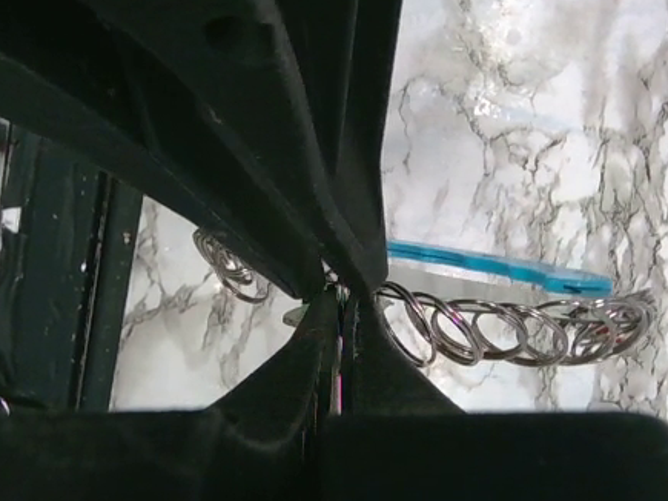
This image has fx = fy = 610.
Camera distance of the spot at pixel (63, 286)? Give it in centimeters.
40.2

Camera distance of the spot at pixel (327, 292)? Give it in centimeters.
14.3

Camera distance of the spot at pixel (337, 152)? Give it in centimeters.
11.6

